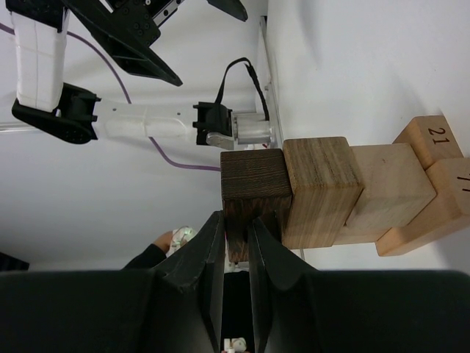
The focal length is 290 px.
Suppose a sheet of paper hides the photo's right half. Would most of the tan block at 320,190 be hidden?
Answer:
Yes
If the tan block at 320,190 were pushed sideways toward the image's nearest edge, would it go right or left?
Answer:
Right
